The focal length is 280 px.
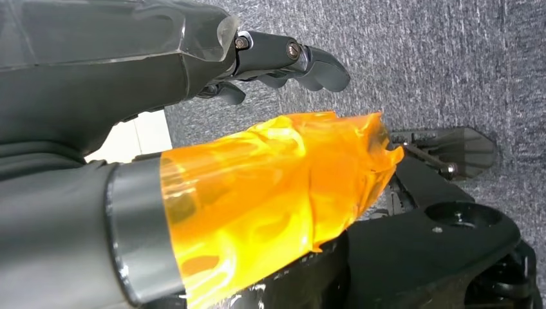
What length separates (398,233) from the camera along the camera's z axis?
0.192m

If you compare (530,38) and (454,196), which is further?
(530,38)

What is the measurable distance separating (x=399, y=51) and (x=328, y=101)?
7.64 inches

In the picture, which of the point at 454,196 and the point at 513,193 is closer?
the point at 454,196

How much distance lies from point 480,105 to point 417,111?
10.8 centimetres

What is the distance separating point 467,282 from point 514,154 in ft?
1.593

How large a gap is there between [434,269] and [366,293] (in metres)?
0.046

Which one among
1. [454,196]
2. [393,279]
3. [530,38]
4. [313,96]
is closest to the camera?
[393,279]

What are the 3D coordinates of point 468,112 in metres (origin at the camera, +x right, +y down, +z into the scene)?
(0.370, -0.084, 0.524)

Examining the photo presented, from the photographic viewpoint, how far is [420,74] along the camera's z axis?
560 mm

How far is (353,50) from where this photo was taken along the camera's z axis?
631 millimetres

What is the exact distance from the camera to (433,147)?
1.833 ft

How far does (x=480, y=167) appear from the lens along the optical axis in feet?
1.714

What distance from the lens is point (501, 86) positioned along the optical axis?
1.600ft

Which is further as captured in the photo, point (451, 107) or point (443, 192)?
point (451, 107)

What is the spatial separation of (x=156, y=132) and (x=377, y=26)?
847 millimetres

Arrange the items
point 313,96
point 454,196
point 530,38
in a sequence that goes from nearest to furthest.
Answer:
point 454,196
point 530,38
point 313,96

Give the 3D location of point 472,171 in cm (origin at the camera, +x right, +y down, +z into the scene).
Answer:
(38.3, 2.8, 53.0)

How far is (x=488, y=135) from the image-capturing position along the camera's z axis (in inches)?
20.20

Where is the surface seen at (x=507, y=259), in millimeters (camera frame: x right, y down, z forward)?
(155, 68, 183)

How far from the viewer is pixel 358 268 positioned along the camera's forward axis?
156mm

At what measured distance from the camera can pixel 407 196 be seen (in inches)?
11.48

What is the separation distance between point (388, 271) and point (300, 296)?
0.070m
